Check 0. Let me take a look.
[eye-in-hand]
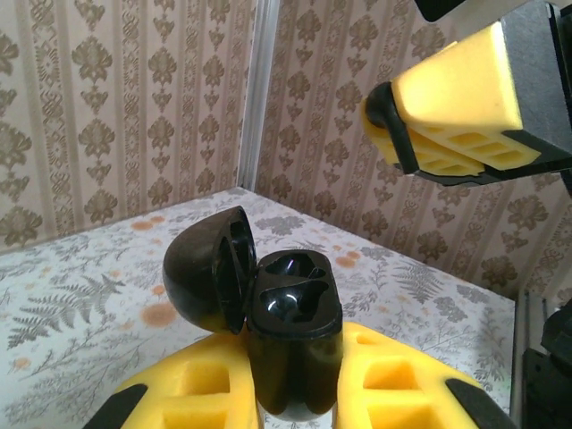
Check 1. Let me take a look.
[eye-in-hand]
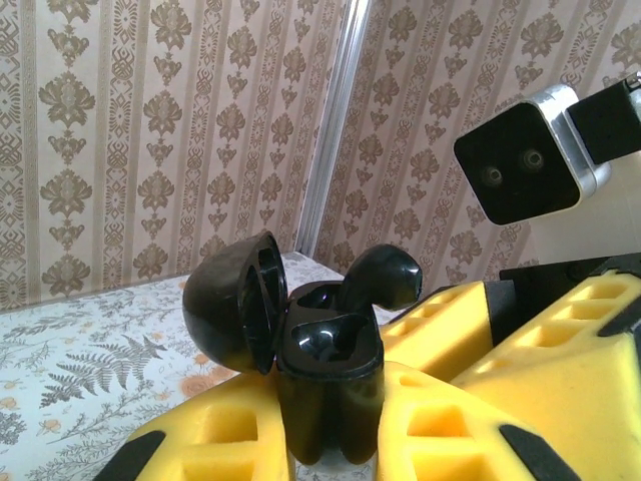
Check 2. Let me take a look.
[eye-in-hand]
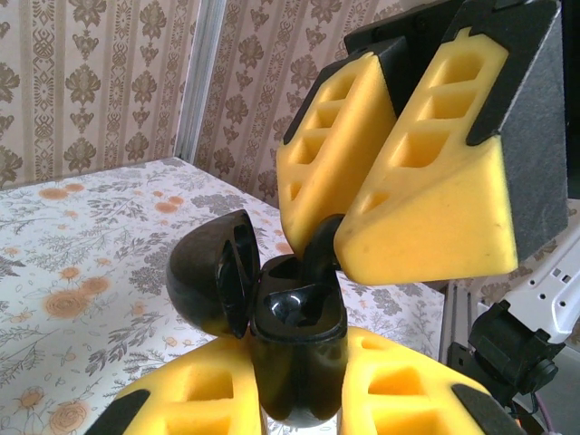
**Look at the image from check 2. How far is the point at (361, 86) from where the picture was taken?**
The point at (361, 86) sits about 10.4 centimeters away.

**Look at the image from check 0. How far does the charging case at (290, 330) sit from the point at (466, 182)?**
It's about 13.5 centimeters.

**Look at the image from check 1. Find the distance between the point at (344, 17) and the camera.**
About 88.2 centimeters.

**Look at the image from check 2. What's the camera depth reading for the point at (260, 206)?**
Depth: 80.0 centimeters.

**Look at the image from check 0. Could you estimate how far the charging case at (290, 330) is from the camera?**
It's roughly 6.5 centimeters from the lens.

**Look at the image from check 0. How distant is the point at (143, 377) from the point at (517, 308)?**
They're about 74.9 centimeters apart.

